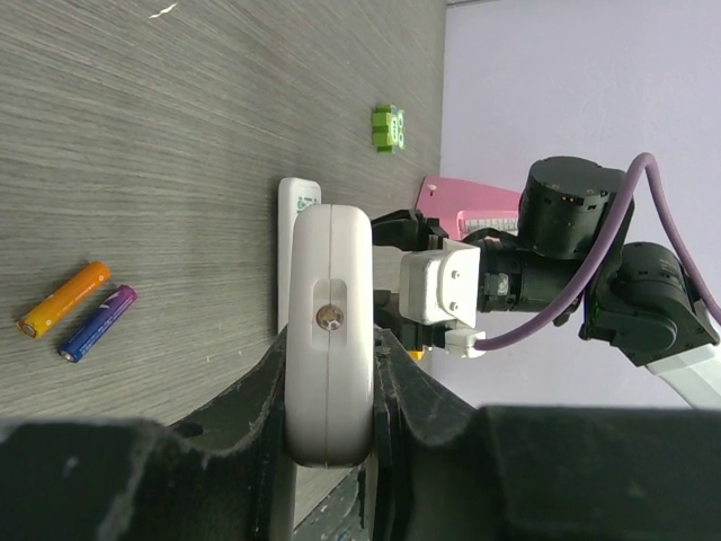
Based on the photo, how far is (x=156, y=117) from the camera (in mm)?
258

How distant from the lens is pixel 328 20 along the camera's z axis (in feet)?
1.459

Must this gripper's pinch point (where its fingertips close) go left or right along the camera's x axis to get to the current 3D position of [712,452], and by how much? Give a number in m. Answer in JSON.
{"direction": "right", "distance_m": 0.031}

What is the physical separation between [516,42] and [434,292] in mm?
749

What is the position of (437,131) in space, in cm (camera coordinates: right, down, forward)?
(13.5, -24.6, 86.2)

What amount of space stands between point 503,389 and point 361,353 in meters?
0.866

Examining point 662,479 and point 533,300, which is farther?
point 533,300

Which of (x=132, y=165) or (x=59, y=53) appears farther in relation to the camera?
(x=132, y=165)

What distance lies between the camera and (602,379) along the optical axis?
2.735 feet

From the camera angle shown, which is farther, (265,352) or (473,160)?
(473,160)

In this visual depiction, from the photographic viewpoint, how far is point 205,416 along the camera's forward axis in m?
0.078

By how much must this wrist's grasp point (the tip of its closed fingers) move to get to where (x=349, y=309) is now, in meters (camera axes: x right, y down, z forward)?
(0.005, -0.011, -0.050)

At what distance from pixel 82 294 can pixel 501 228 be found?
0.617 meters

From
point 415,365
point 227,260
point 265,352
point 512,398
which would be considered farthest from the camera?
point 512,398

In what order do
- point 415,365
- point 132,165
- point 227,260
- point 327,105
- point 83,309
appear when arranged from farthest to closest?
point 327,105, point 227,260, point 132,165, point 83,309, point 415,365

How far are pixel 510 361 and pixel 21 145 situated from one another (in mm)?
839

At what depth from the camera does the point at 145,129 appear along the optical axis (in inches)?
9.92

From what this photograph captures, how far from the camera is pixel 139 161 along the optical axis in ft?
0.816

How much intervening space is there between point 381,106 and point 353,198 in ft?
0.427

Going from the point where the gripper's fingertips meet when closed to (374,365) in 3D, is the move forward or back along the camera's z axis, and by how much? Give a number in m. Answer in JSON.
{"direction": "back", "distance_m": 0.040}

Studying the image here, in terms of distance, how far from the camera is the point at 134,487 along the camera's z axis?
0.034 m

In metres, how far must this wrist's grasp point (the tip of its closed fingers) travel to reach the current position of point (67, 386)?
0.147

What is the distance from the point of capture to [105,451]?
0.032 m

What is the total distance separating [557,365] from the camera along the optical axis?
2.826 feet

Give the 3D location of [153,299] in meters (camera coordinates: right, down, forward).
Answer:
(-0.113, 0.016, 0.262)

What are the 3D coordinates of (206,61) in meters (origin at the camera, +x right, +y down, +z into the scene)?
(-0.094, -0.128, 0.294)

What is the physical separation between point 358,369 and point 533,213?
282 millimetres
